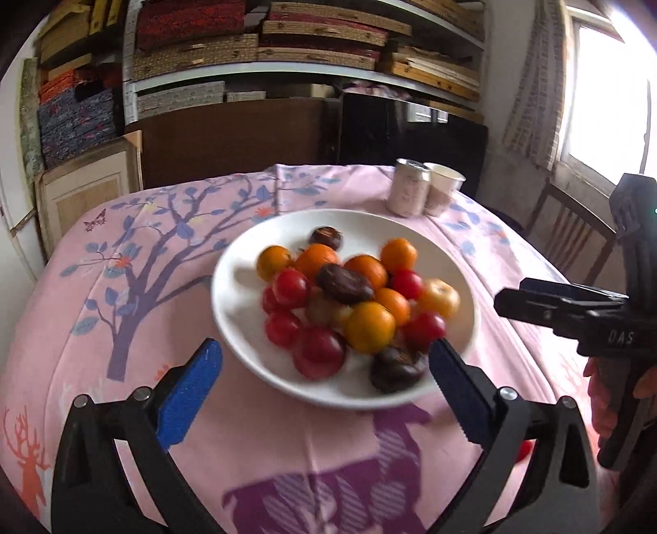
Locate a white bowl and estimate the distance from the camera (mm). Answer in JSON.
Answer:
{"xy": [242, 337], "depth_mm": 186}

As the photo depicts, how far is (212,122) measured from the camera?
0.825 metres

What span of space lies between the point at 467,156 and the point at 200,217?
4.665 ft

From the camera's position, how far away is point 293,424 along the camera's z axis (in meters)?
0.155

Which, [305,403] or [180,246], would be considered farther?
[180,246]

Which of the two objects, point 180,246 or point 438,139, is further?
point 438,139

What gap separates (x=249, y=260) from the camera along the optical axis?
0.845 feet

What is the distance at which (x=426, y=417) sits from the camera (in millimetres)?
163

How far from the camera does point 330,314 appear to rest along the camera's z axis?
7.32 inches

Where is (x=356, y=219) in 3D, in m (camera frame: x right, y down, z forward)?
(0.041, -0.068, 0.328)

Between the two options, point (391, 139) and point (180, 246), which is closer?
point (180, 246)

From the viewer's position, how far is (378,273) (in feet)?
0.717

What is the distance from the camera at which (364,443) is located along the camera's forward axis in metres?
0.147

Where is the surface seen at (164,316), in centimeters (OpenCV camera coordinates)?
(-16.0, 4.5, 21.2)

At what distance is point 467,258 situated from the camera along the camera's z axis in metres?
0.329

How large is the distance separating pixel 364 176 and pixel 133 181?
90.3cm

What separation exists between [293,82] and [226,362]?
3.969 ft

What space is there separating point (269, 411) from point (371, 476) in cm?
8.8
